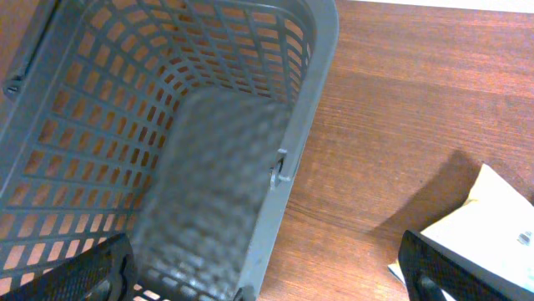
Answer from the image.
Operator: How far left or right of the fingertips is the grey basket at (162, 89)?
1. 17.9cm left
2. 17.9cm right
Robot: 1.
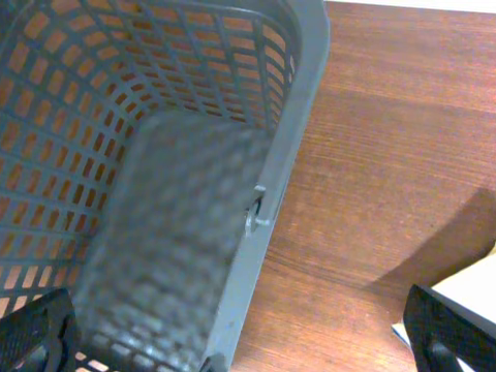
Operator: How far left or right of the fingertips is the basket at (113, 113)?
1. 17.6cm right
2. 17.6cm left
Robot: 2.
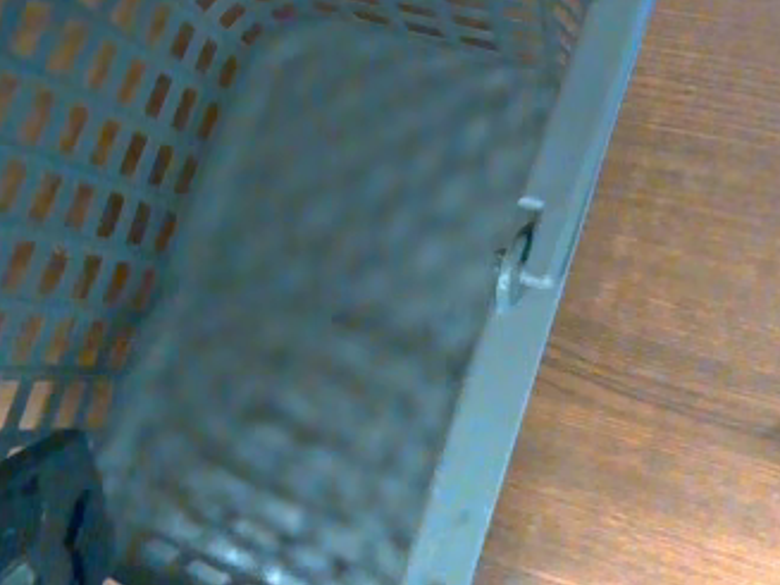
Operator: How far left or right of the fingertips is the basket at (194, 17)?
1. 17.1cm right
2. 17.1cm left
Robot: 2.
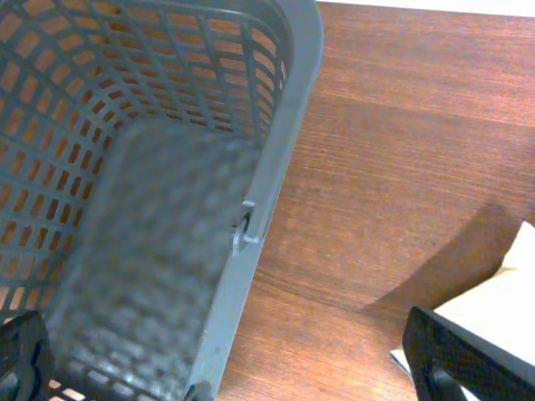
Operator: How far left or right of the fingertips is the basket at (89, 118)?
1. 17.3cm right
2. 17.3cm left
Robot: 2.
